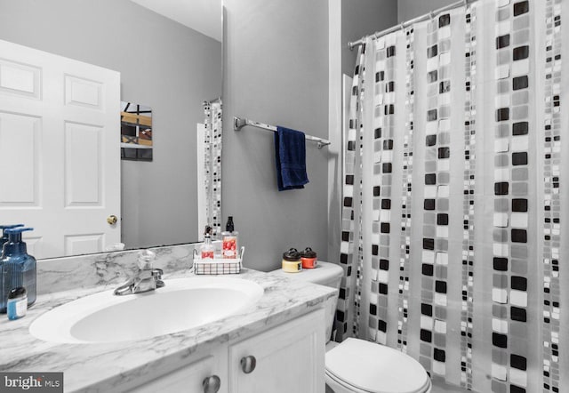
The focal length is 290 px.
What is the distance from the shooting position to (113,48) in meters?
1.00

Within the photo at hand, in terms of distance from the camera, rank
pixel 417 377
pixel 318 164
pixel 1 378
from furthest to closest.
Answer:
pixel 318 164, pixel 417 377, pixel 1 378

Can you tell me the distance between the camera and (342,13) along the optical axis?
1.95 m

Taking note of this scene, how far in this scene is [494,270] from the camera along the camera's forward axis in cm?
142

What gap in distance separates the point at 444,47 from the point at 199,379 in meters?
1.85

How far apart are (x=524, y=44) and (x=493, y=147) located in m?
0.48

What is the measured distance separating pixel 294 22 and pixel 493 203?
147cm

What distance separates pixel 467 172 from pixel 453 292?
63 cm

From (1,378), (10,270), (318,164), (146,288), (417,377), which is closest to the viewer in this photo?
(1,378)

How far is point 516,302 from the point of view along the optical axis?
1.37m

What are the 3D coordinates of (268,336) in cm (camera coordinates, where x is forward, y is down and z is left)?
(75, 36, 4)

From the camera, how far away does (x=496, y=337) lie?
1405mm

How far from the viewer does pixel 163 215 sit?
114cm

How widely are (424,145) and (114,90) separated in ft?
4.99

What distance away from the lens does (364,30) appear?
2.14 m

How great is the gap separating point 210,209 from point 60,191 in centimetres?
54

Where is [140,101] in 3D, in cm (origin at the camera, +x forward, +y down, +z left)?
(108, -35, 53)

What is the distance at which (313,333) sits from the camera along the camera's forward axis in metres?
0.88

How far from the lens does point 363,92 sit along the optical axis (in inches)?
74.5

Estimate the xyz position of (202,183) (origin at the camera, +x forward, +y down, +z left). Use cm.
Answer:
(127, -6, 36)

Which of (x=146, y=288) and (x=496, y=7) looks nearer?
(x=146, y=288)

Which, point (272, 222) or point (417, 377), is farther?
point (272, 222)

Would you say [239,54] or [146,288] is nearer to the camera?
[146,288]
